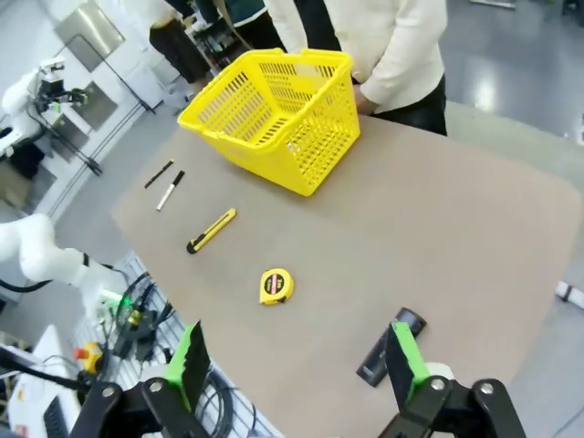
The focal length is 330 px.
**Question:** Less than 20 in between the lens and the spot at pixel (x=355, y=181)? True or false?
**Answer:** false

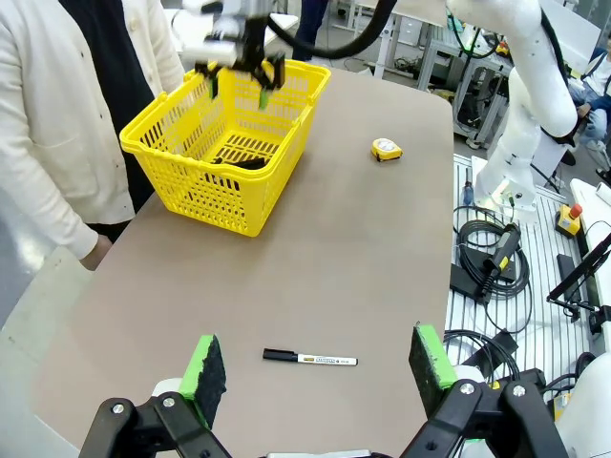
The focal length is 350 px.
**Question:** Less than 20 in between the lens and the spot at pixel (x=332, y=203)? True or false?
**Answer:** false

